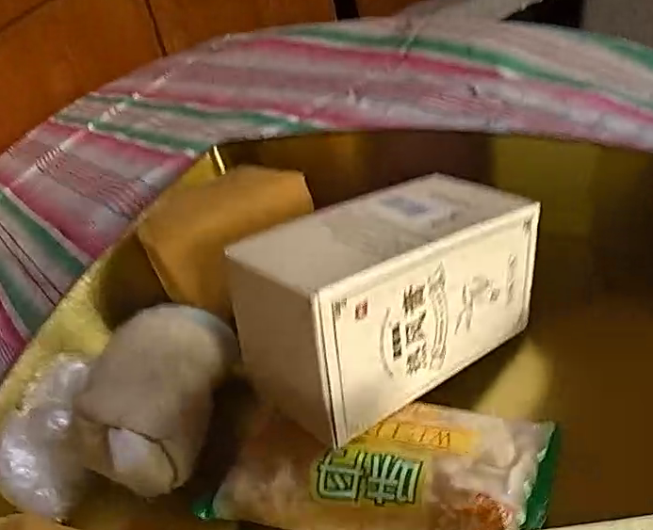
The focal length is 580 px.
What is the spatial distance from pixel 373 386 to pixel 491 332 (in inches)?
2.13

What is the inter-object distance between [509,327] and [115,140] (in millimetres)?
472

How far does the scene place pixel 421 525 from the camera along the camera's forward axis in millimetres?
141

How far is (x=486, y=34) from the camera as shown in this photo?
422 mm

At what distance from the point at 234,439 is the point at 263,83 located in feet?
1.29

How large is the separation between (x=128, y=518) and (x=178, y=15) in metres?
0.90

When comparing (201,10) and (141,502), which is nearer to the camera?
(141,502)

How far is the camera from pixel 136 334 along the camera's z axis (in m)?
0.21

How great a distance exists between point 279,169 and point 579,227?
0.493 ft

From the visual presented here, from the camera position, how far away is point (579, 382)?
7.34 inches

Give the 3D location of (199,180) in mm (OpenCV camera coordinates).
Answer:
(-67, -46, 297)

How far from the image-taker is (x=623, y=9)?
762 mm

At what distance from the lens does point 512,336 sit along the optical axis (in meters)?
0.21

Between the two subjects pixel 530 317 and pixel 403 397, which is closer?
pixel 403 397

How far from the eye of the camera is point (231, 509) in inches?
6.57

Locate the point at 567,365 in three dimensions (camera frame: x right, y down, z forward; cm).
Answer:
(8.6, 3.5, 19.3)

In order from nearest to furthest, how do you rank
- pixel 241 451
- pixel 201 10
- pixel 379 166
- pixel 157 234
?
pixel 241 451, pixel 157 234, pixel 379 166, pixel 201 10

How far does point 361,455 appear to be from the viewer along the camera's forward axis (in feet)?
0.52

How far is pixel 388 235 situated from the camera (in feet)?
0.56

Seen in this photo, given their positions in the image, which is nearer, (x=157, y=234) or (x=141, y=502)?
(x=141, y=502)

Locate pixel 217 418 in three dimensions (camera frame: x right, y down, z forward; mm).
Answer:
(-44, 57, 219)

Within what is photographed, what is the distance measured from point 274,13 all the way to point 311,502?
3.396 feet

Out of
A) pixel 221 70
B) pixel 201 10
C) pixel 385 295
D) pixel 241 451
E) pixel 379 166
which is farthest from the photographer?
pixel 201 10
